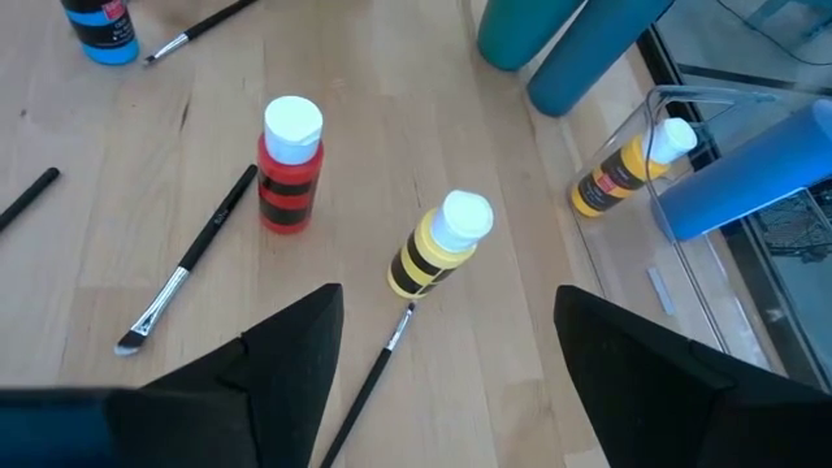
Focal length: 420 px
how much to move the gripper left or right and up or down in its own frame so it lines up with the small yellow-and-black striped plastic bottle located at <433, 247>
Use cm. The alignment correction needed for the small yellow-and-black striped plastic bottle located at <433, 247> in the gripper's own frame is 0.1 centimeters left and 3.1 centimeters down.
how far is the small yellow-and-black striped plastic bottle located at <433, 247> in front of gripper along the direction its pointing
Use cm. The small yellow-and-black striped plastic bottle located at <433, 247>: 11.0 centimeters.
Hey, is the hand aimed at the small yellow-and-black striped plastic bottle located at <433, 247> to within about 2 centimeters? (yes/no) No
